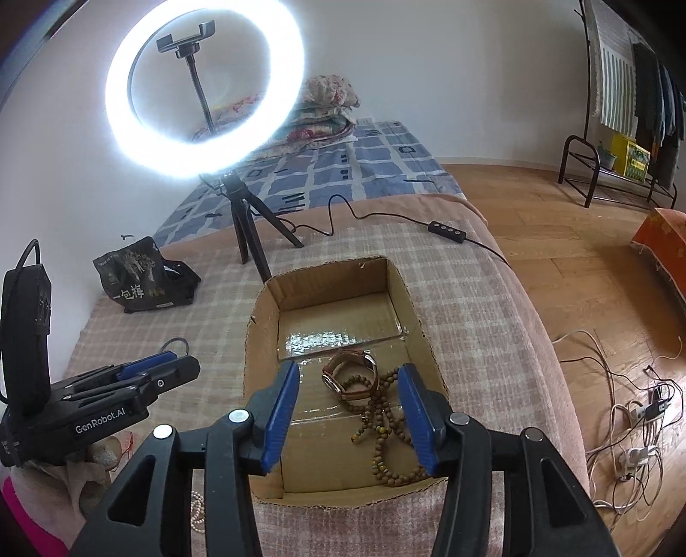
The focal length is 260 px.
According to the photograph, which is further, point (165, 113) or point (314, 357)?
point (165, 113)

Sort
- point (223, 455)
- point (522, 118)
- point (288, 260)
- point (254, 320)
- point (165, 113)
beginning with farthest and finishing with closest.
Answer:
1. point (522, 118)
2. point (165, 113)
3. point (288, 260)
4. point (254, 320)
5. point (223, 455)

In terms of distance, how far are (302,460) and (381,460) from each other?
79mm

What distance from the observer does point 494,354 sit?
271 mm

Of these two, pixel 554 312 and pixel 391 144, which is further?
pixel 391 144

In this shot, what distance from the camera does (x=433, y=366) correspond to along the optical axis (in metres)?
0.22

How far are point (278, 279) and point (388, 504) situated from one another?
287mm

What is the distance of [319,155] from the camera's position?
914mm

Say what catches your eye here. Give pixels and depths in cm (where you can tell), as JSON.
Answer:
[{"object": "shallow cardboard box", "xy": [262, 309], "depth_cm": 31.2}, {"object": "brown-strapped watch", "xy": [350, 375], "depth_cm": 28.5}, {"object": "pearl string", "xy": [197, 510]}, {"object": "black tripod", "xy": [245, 214], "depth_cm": 35.0}]

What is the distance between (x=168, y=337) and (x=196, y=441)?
1.322 feet

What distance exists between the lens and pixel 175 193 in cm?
87.7

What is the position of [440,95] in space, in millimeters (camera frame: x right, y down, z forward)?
(555, -1176, 1124)

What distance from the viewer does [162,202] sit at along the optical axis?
0.80 m

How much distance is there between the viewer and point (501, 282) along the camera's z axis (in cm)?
33.7

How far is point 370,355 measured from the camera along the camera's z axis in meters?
0.28

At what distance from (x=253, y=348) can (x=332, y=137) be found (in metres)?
1.01

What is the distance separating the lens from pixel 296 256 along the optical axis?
461 mm

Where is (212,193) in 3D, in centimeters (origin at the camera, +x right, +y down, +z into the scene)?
(-51.4, -40.4, 87.0)
